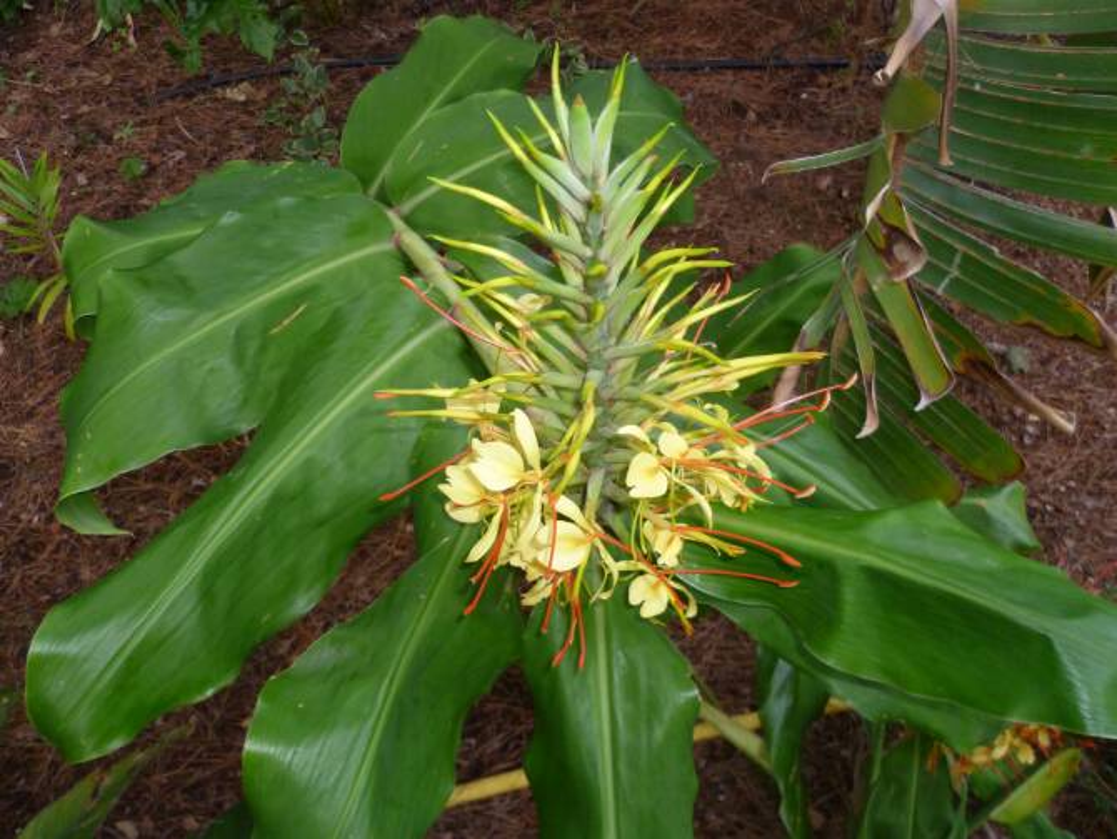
1. Is the black irrigation hose or the red stamen at pixel 754,476 the nearer one? Tell me briefly.
Should be the red stamen.
2. Find the distance between the flower cluster at pixel 596,381 and the camera. Answer in a sentence.
The flower cluster at pixel 596,381 sits about 57.1 centimeters away.
3. Teleop here, how wide is the flower cluster at pixel 596,381 so I can set the jaws? Answer in a sentence.
That'd be about 19.9 centimeters.
4. In three-dimensional space, how far apart are the flower cluster at pixel 596,381 and the black irrigation hose at pixel 596,64? Tell me briefly.
Just about 95.2 centimeters.
